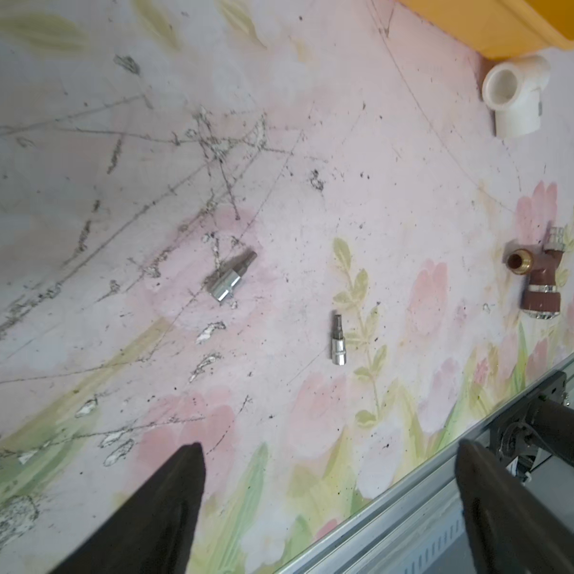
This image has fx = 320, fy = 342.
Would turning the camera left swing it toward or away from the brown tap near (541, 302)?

away from

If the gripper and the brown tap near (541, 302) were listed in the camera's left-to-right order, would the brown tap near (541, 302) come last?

yes

